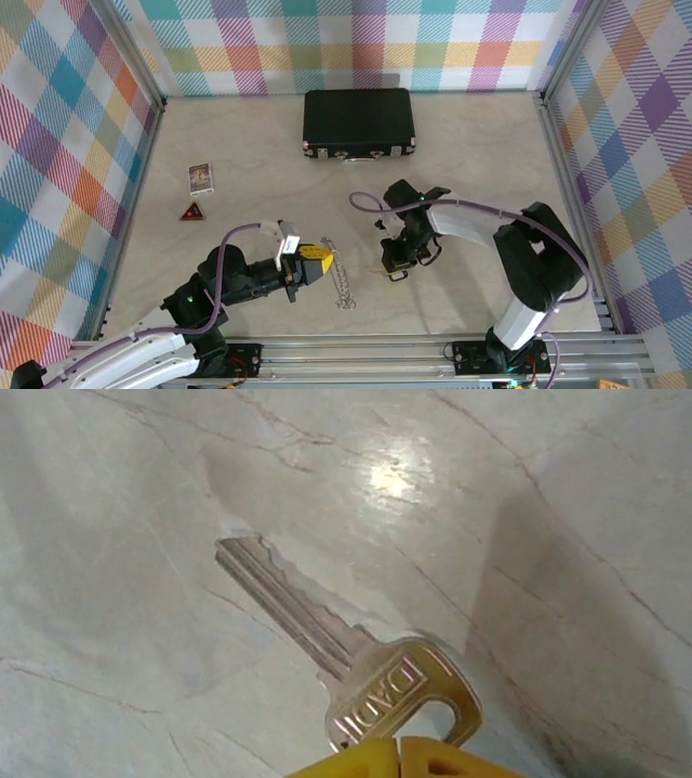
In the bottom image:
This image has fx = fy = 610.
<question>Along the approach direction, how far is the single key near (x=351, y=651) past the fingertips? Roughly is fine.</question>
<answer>2 centimetres ahead.</answer>
